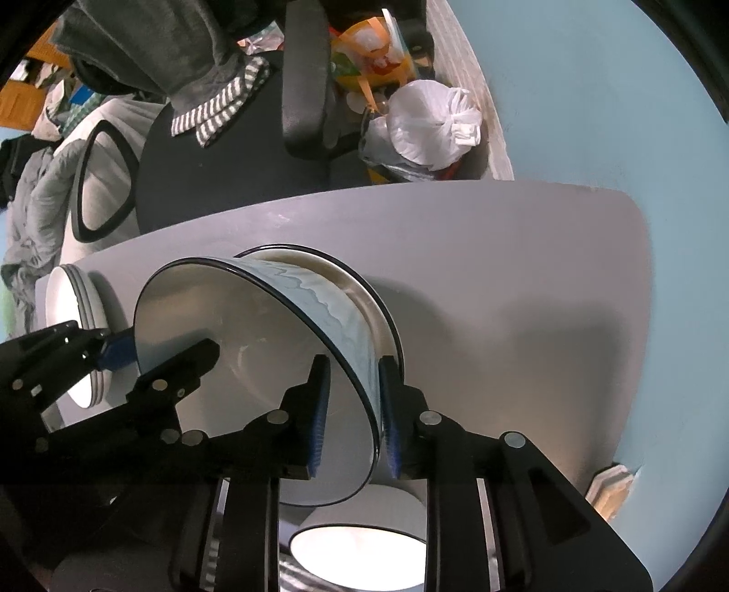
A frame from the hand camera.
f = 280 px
Q1. What's the z-distance of the spot at pixel (436, 326) from the camera?
a: 8.8 cm
b: 16.5 cm
A1. b

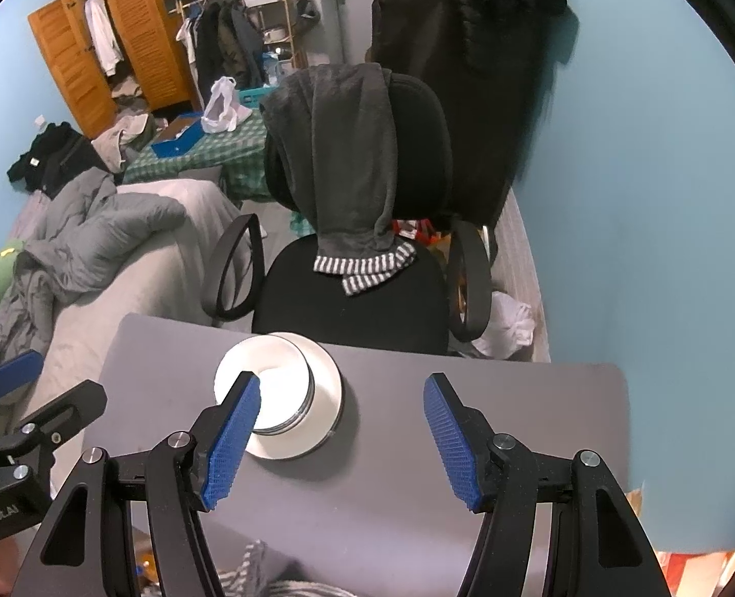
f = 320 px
Q2. What's the z-distance of the spot at pixel (560, 338) from the camera?
a: 69.8 cm
b: 34.3 cm
A2. a

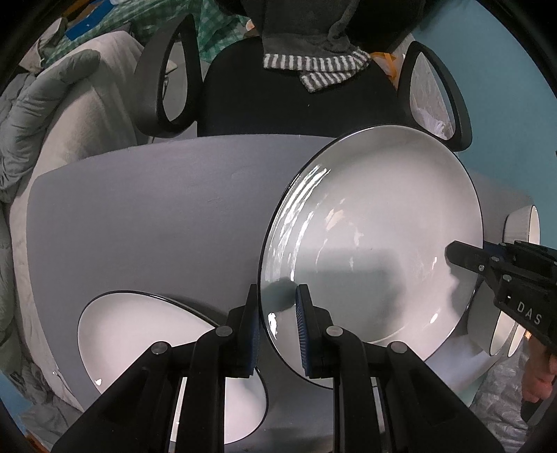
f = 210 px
Q3. What's the z-distance of the spot at pixel (228, 223) from the camera?
a: 15.4 cm
b: 3.9 cm
c: 7.8 cm
d: 30.4 cm
A3. a

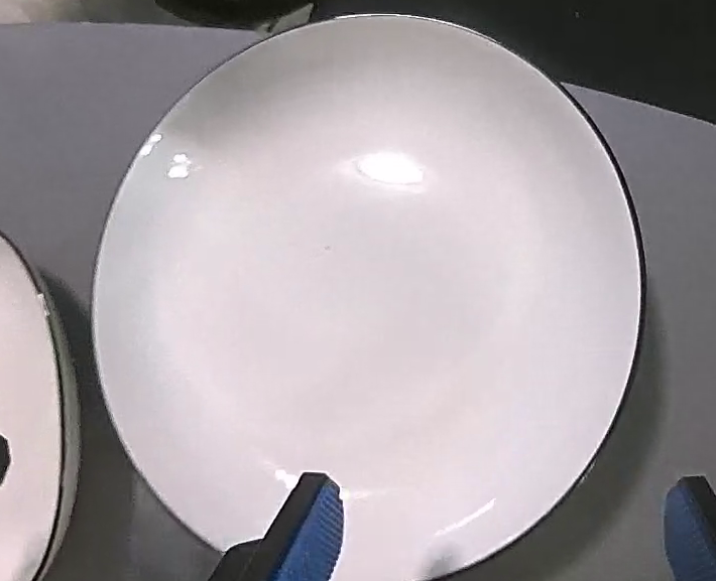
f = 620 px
Q4. What's the z-distance of the spot at pixel (134, 211) from the camera?
a: 20.8 cm
b: 96.1 cm
c: 206.3 cm
d: 44.8 cm
A4. a

